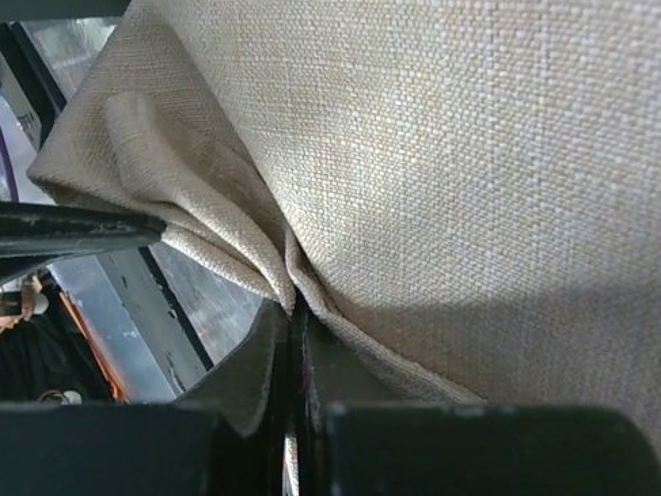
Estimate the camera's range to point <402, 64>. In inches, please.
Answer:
roughly 3.2 in
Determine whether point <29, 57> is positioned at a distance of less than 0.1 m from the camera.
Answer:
no
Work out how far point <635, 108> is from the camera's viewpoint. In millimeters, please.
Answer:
roughly 63 mm
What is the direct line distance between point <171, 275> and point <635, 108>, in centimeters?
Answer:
roughly 23.5 cm
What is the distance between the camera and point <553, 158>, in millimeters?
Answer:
roughly 72 mm
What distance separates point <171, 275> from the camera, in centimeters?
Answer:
roughly 26.5 cm
